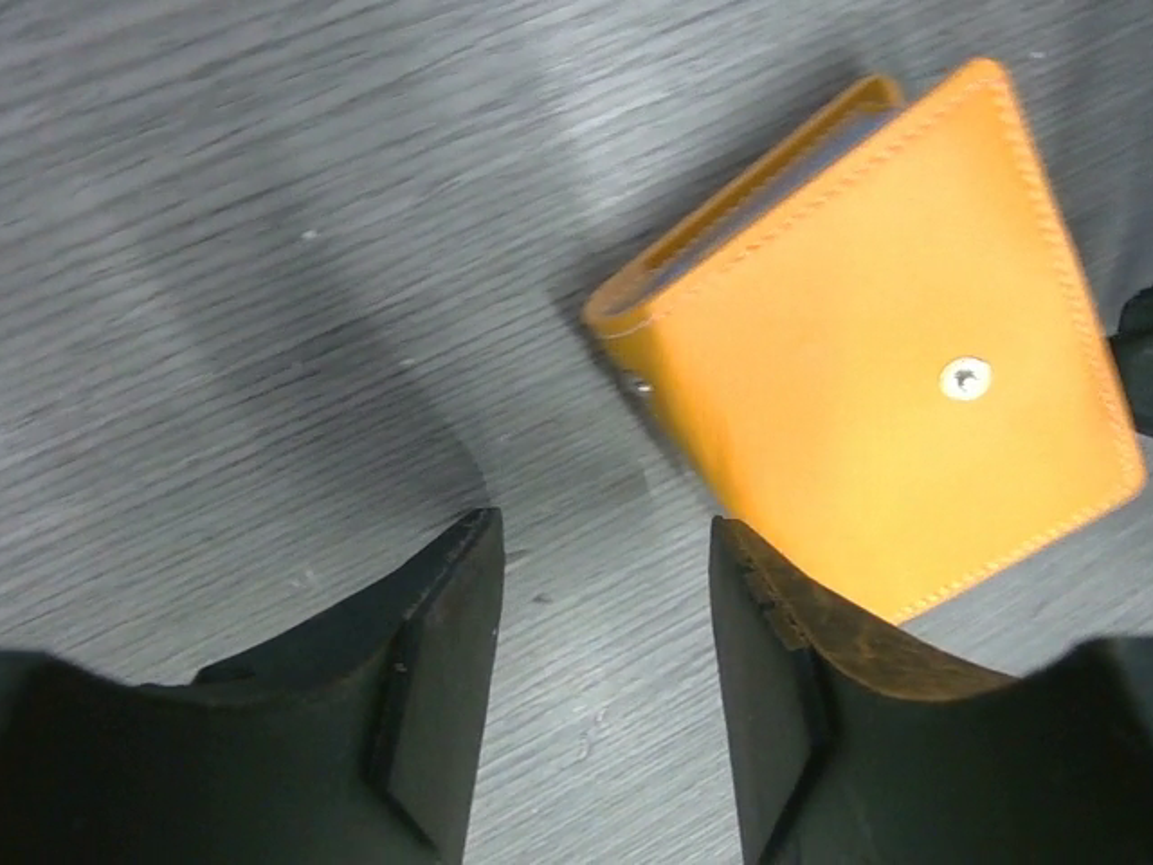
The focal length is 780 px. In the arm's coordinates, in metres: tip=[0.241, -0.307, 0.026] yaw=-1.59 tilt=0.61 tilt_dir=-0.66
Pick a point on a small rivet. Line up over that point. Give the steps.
Small rivet: at (968, 373)
Where the gripper would land: (576, 502)
Offset right in the image: about 0.065 m
Offset up in the image: about 0.029 m
Image right, in the arm's axes = (cos(yaw), sin(yaw)) = (cos(-1.59), sin(-1.59)) = (-0.019, -1.000)
Image up, in the arm's axes = (-sin(yaw), cos(yaw)) = (1.000, -0.019)
Move = offset right * image right + offset up * image up = 0.065 * (-0.019, -1.000) + 0.029 * (1.000, -0.019) = (0.028, -0.066) m
New position = tip + move = (0.241, -0.307) + (0.028, -0.066) = (0.269, -0.373) m
Length of the move = sqrt(0.028^2 + (-0.066)^2) = 0.072 m
Lined up already (within 0.02 m)? 0.072 >= 0.02, so no
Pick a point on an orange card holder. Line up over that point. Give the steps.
Orange card holder: at (853, 328)
Where the gripper would land: (576, 502)
Offset right in the image: about 0.041 m
Offset up in the image: about 0.039 m
Image right, in the arm's axes = (cos(yaw), sin(yaw)) = (cos(-1.59), sin(-1.59)) = (-0.019, -1.000)
Image up, in the arm's axes = (-sin(yaw), cos(yaw)) = (1.000, -0.019)
Move = offset right * image right + offset up * image up = 0.041 * (-0.019, -1.000) + 0.039 * (1.000, -0.019) = (0.038, -0.042) m
New position = tip + move = (0.241, -0.307) + (0.038, -0.042) = (0.279, -0.349) m
Length of the move = sqrt(0.038^2 + (-0.042)^2) = 0.057 m
Lined up already (within 0.02 m)? 0.057 >= 0.02, so no
